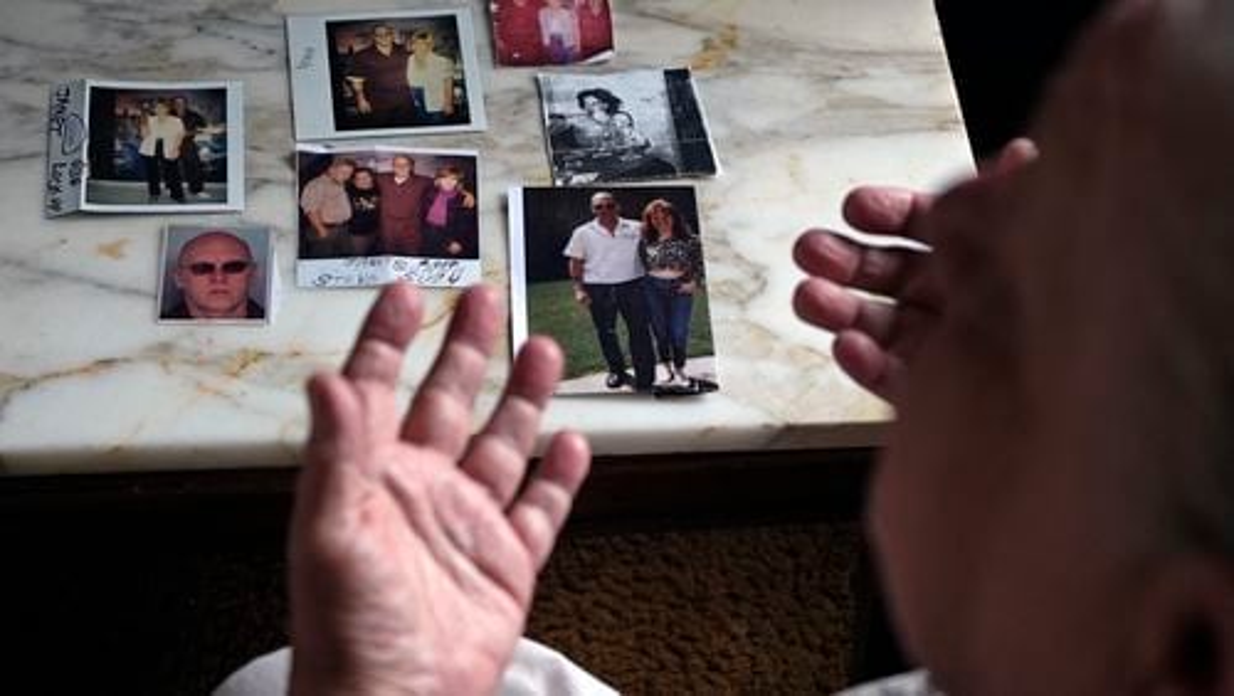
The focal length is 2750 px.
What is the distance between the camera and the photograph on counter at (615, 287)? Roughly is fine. 1.4 m
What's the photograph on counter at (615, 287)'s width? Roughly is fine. 0.1 m
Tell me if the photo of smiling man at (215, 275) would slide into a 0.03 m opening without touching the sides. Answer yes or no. no
